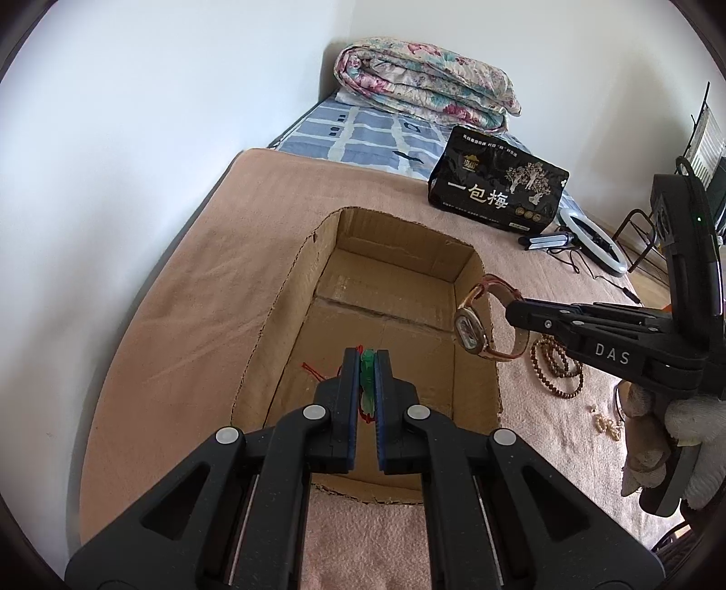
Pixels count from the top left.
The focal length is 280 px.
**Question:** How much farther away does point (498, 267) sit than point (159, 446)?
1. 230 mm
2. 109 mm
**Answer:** 1

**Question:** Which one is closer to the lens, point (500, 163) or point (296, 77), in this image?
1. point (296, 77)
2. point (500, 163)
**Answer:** 2

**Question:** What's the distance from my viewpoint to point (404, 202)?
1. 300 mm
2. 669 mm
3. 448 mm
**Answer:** 3

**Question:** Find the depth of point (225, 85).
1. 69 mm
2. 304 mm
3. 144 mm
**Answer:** 2

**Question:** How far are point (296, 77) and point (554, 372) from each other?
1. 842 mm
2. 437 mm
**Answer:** 1

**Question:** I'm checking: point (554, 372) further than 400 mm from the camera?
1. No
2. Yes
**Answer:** 1

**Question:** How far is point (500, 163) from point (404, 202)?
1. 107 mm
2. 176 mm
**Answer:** 2

